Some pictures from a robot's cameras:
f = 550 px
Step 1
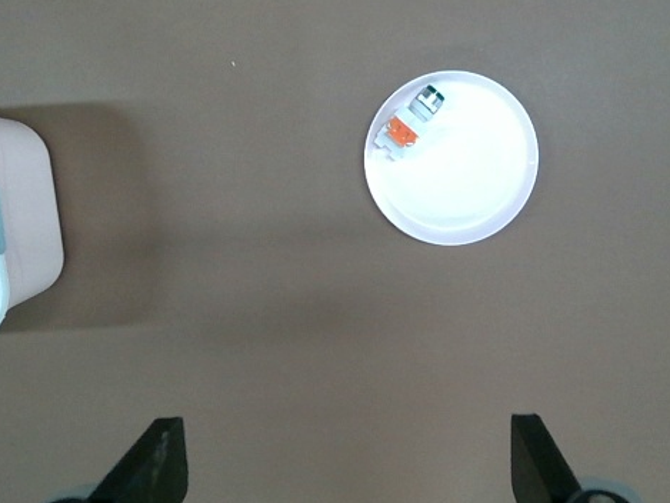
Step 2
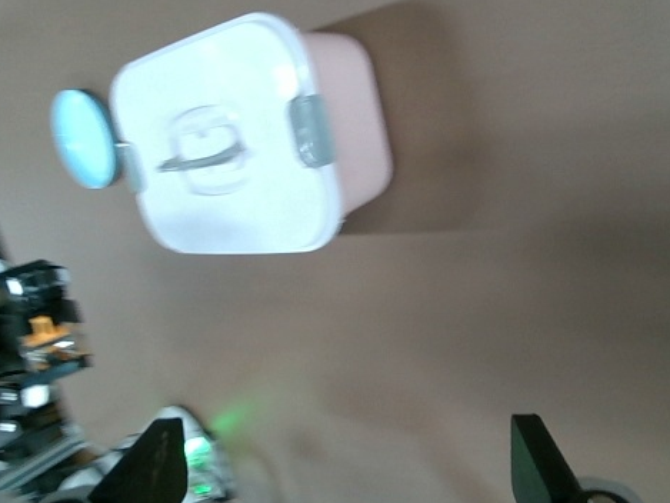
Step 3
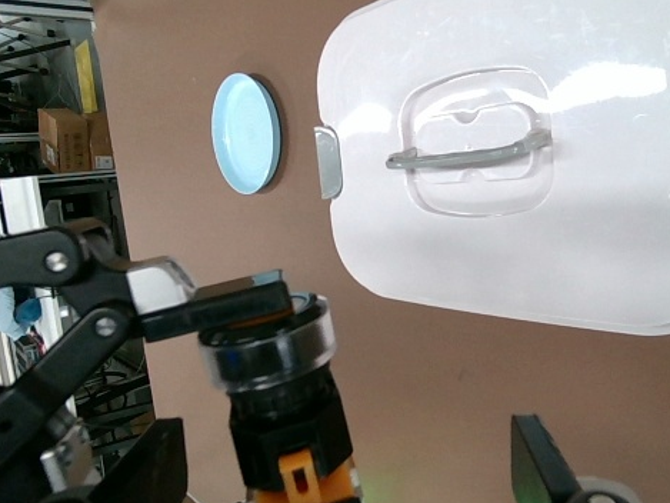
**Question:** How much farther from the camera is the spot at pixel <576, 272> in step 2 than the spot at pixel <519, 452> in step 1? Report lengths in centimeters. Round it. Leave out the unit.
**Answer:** 41

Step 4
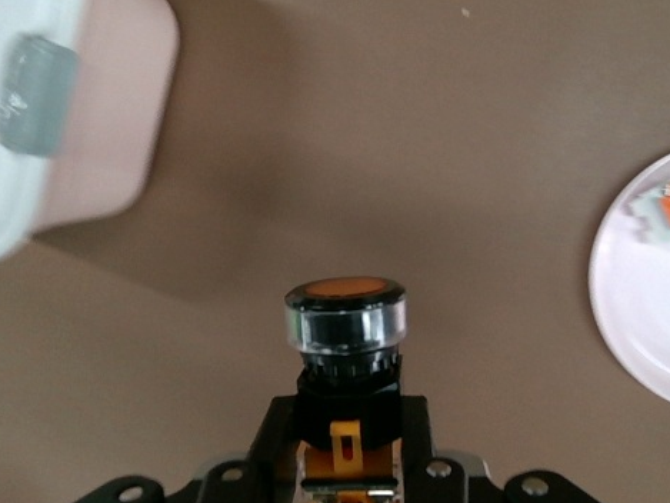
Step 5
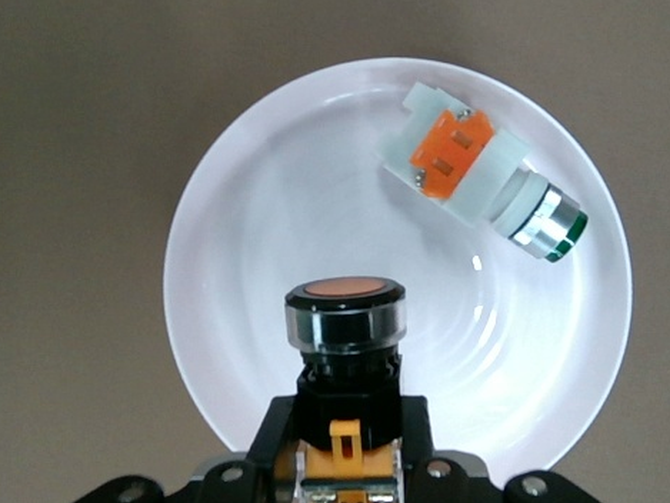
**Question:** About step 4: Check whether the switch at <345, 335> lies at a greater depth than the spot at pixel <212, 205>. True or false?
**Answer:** False.

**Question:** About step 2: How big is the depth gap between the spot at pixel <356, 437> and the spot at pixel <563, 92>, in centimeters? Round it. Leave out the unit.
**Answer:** 38

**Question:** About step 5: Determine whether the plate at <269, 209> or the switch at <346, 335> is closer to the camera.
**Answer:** switch

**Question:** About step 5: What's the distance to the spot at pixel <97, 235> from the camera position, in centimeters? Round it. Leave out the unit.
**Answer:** 25

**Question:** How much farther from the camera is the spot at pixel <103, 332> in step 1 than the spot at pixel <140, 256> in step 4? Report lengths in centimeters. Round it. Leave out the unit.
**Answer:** 18

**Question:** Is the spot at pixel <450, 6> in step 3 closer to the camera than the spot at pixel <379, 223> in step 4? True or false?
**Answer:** True.

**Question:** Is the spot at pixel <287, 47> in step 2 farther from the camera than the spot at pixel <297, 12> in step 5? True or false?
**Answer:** True.

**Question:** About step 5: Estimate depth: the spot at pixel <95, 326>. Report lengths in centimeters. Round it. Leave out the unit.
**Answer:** 26

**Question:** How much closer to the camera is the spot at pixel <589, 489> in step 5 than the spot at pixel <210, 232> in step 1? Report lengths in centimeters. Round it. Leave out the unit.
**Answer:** 41

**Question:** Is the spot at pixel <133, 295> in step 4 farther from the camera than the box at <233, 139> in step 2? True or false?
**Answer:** False.

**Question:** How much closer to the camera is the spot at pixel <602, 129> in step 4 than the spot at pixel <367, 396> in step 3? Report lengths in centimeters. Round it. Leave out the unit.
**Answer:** 40

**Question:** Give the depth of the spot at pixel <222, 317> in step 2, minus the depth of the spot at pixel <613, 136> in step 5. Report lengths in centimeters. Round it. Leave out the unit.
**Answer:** 79

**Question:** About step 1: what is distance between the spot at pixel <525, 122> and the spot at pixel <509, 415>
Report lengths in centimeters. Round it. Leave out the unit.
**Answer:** 33

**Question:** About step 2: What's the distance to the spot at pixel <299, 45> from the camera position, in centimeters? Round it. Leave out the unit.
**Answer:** 50

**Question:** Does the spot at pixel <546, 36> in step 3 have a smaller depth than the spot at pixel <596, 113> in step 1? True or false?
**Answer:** True.

